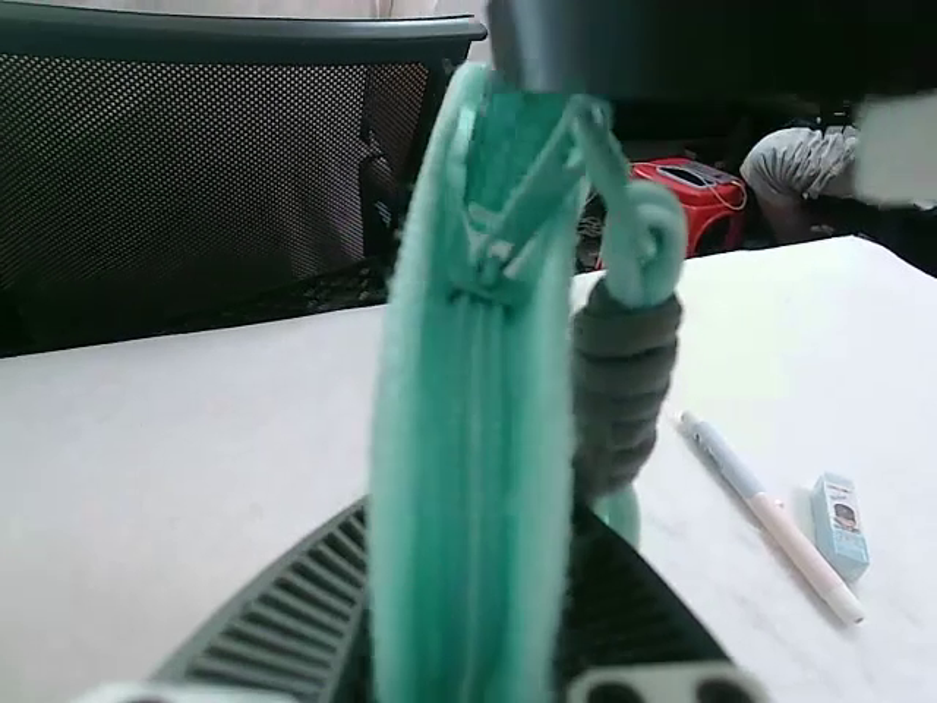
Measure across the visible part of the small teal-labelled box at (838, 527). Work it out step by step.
Physical size ≈ 2.0 cm
Edge pixels: (816, 532), (862, 522)
Size in pixels = √((862 − 816)² + (532 − 522)²) = 47 px
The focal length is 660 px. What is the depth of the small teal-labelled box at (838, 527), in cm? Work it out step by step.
Distance from the camera = focal length × physical size ÷ size in pixels = 660 × 2.0 ÷ 47 = 28.1 cm
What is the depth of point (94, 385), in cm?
37.2
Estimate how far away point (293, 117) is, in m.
0.529
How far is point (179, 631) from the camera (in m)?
0.255
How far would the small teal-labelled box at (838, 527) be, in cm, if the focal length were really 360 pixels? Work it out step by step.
Distance from the camera = focal length × physical size ÷ size in pixels = 360 × 2.0 ÷ 47 = 15.3 cm
